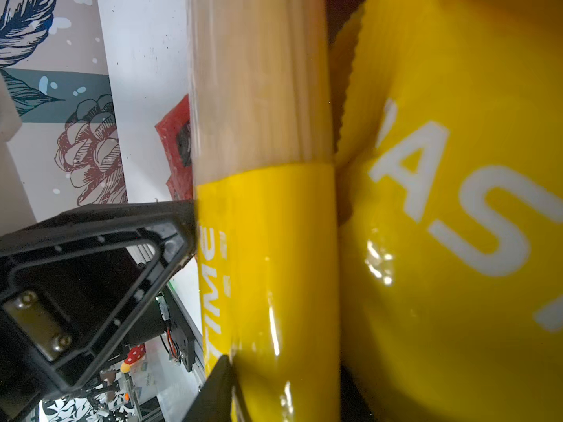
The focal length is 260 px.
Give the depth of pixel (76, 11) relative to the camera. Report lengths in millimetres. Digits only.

475

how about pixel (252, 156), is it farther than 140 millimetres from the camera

No.

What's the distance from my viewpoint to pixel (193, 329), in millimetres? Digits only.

354

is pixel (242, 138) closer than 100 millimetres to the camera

Yes.

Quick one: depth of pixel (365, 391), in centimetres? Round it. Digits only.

7

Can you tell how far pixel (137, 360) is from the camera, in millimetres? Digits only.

784

